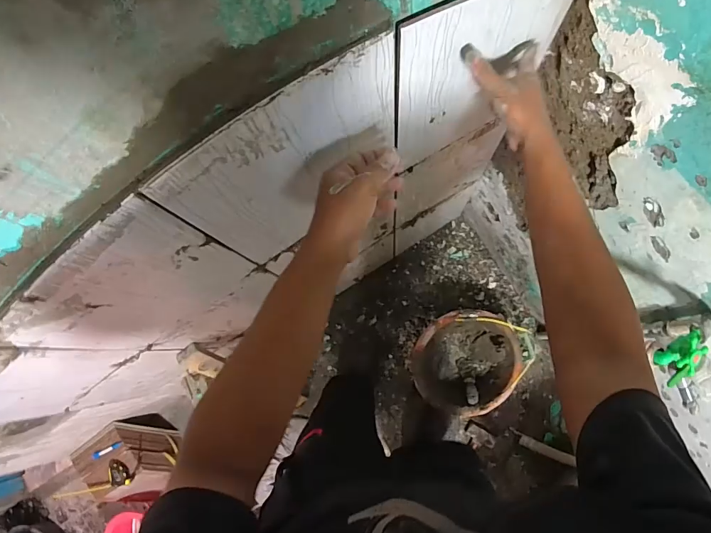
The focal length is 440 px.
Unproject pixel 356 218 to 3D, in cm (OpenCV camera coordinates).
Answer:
(0.0, -4.2, 37.8)

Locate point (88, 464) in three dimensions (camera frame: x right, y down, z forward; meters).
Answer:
(-0.826, 0.597, 1.054)

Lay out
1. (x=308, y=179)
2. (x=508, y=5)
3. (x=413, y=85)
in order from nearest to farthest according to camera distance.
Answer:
1. (x=508, y=5)
2. (x=413, y=85)
3. (x=308, y=179)

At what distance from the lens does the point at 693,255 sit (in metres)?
0.463

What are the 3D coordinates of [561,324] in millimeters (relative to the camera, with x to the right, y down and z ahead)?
(178, 52, 349)

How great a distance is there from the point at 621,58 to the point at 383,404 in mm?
1142

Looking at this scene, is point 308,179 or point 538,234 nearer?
point 538,234

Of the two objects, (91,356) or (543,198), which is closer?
(543,198)

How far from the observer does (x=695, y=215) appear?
42.2 centimetres

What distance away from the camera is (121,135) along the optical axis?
0.899ft

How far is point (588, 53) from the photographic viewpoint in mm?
450

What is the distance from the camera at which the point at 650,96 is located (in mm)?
389

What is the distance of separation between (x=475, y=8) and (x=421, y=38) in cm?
6.3

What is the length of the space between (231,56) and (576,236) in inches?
12.66

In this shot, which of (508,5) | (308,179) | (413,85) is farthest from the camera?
(308,179)

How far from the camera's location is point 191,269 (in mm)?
523

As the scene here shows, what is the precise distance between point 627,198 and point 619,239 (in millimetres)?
107

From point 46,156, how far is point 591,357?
44.3 centimetres

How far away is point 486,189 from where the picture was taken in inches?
42.80

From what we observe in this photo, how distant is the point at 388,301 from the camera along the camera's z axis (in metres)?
1.356

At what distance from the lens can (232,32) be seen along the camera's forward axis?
255 millimetres

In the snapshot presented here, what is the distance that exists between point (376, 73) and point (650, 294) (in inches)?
22.67
